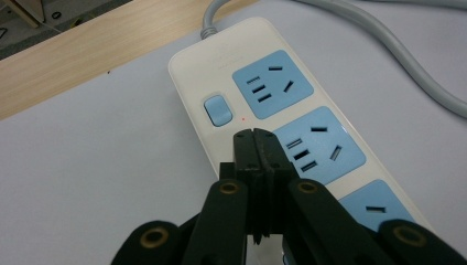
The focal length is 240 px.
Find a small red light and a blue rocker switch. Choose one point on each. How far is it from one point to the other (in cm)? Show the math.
Small red light: at (243, 118), depth ≈ 12.5 cm
Blue rocker switch: at (218, 110), depth ≈ 12.9 cm
Gap across the image ≈ 1.4 cm
Depth gap = 12.9 - 12.5 = 0.4 cm
Straight-line distance = √(gap across the image² + depth gap²) = √(1.4² + 0.4²) = 1.5 cm
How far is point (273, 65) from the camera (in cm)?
13.4
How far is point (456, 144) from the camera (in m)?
0.14
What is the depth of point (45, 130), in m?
0.17
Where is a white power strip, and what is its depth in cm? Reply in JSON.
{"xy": [275, 110], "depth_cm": 12.4}
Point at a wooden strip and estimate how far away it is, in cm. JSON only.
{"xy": [83, 54], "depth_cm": 23.1}
